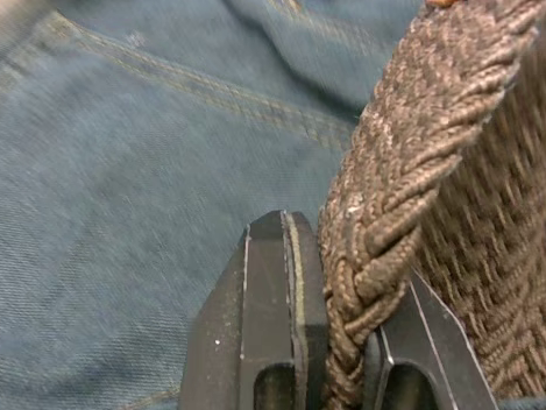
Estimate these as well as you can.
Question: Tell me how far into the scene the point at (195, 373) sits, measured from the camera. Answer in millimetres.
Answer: Around 56 mm.

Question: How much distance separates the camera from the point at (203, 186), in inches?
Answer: Around 6 in.

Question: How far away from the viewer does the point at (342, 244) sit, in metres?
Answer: Around 0.07 m.

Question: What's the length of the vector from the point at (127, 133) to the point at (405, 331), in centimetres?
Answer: Around 14 cm.

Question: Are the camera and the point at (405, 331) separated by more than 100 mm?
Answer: No.

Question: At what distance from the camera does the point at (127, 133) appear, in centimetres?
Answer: Around 17 cm.

